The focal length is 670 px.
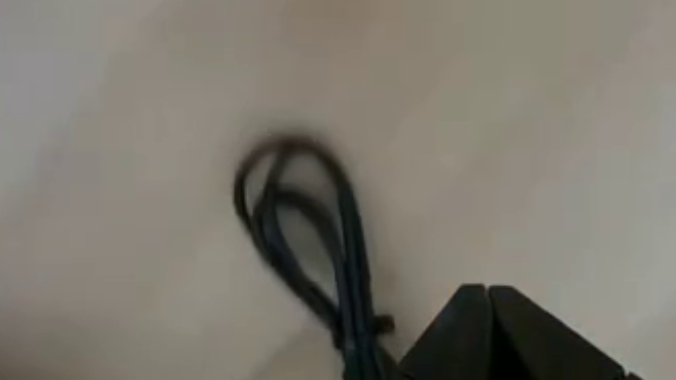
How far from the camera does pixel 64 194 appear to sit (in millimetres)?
200

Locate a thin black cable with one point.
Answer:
[307,229]

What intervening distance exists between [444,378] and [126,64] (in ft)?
0.469

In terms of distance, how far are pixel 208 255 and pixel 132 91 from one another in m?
0.055

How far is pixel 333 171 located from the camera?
7.84 inches

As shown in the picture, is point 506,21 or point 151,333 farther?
point 151,333

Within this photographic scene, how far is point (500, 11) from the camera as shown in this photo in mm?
182

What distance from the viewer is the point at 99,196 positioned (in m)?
0.201

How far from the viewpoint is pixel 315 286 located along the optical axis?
21.4 cm

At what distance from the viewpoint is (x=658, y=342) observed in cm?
23.7

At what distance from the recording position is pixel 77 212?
0.665 ft

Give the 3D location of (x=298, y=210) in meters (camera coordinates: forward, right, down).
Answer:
(0.204, -0.011, 0.006)

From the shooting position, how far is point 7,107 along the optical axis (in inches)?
7.41

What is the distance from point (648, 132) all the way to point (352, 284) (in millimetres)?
104

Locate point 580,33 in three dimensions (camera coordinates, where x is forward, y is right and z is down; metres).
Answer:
(0.186, 0.070, -0.045)

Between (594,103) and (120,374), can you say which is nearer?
(594,103)

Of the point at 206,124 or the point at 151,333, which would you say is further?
the point at 151,333

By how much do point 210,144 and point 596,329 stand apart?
14.9 cm
